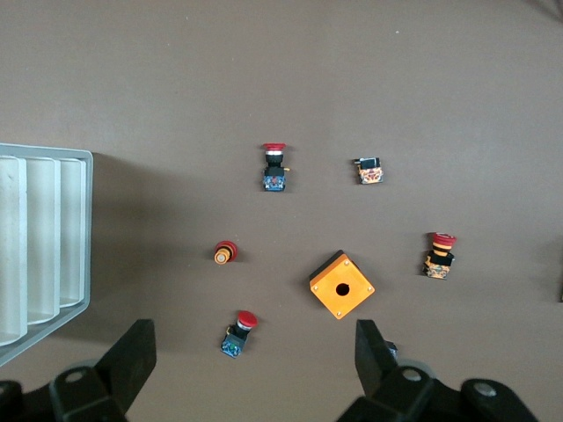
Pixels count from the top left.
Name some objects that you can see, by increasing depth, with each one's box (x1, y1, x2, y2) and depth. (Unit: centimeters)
1. light blue plastic tray: [0, 143, 93, 366]; 50.0 cm
2. small toy figure: [355, 157, 384, 185]; 54.9 cm
3. small toy figure: [263, 143, 289, 192]; 55.6 cm
4. small toy figure: [215, 240, 238, 265]; 56.6 cm
5. small toy figure: [423, 233, 457, 280]; 57.1 cm
6. small toy figure: [221, 310, 258, 358]; 59.8 cm

